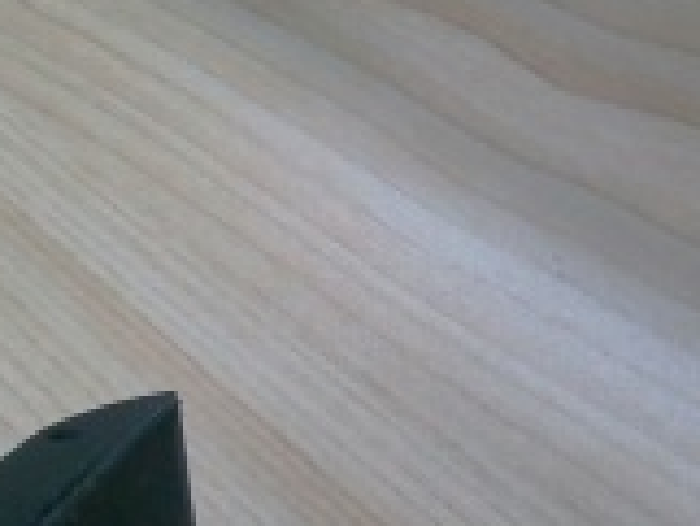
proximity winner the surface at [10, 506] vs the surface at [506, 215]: surface at [10, 506]
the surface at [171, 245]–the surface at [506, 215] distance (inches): 2
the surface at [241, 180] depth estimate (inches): 7
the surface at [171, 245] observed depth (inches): 7
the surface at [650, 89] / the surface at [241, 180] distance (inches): 3
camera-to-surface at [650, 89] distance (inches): 7
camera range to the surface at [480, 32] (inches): 7
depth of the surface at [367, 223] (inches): 6
